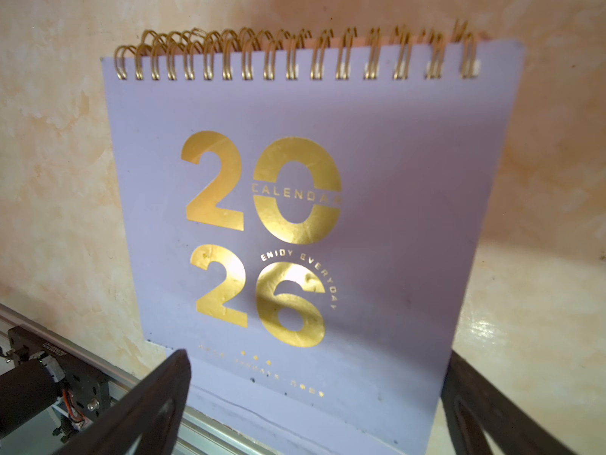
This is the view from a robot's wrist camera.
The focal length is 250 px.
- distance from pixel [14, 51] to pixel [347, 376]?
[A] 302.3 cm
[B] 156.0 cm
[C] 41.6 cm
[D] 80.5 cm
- [C]
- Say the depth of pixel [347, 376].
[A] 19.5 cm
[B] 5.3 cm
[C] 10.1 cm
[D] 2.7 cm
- [C]
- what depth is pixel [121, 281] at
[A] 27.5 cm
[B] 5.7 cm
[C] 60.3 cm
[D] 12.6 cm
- [A]
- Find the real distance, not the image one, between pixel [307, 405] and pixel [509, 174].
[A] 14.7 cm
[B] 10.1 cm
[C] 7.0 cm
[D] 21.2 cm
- [A]
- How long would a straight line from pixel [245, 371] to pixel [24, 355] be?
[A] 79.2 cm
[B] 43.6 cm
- [B]
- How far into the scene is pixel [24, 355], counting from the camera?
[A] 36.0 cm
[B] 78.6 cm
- [A]
